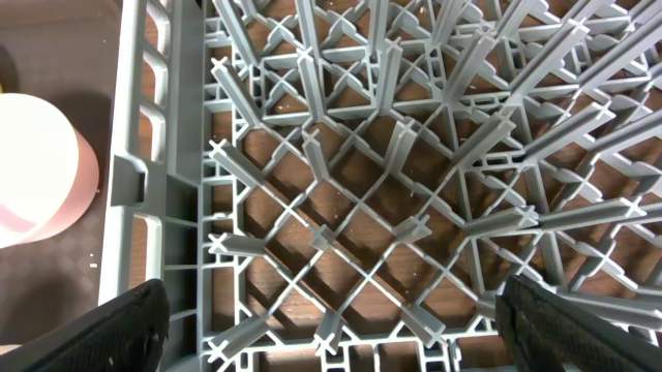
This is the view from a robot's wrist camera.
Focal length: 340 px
<question>Does the rack @ column 155, row 123 lie closer than 10 cm to the tips of the claw? Answer yes or no.</question>
<answer>no</answer>
